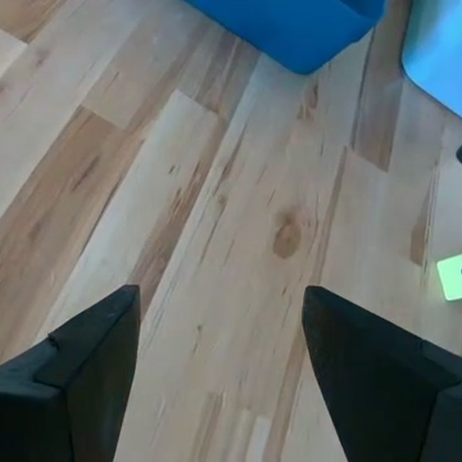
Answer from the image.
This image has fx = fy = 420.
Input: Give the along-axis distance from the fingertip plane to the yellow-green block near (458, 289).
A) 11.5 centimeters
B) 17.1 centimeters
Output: B)
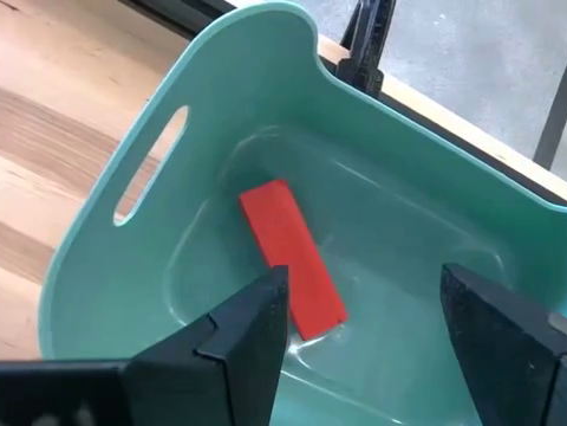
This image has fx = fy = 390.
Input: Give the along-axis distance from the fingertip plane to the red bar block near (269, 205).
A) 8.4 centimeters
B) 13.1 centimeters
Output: A)
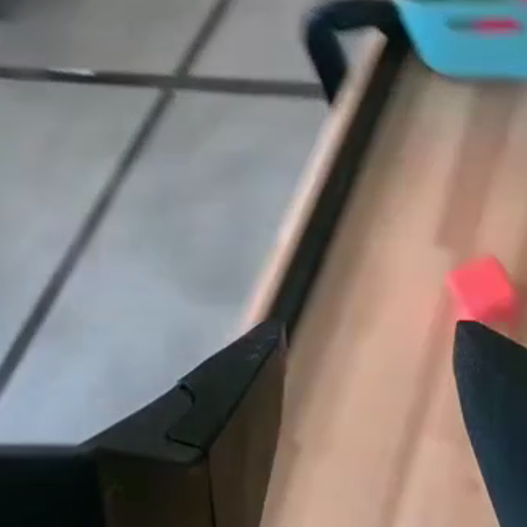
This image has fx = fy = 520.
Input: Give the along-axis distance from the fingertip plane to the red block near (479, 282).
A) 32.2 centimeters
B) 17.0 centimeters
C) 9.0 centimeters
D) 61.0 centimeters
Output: B)
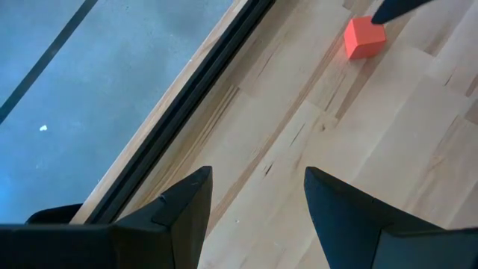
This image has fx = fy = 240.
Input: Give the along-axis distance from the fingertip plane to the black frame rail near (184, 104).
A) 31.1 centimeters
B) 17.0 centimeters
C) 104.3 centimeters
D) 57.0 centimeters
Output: B)
